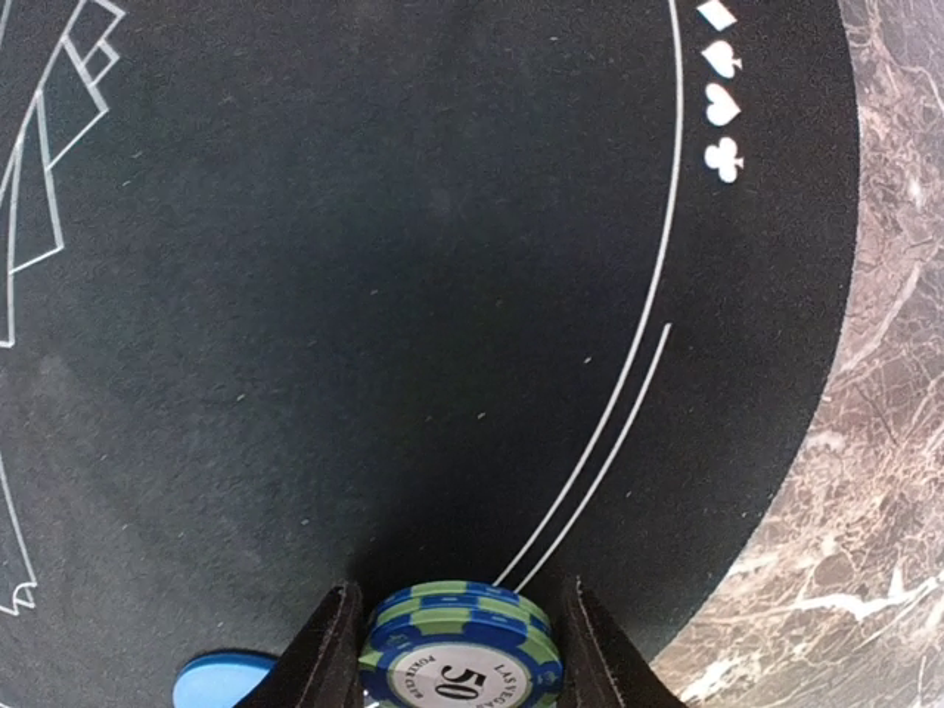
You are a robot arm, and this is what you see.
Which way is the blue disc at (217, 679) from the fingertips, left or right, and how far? left: 5.8 centimeters
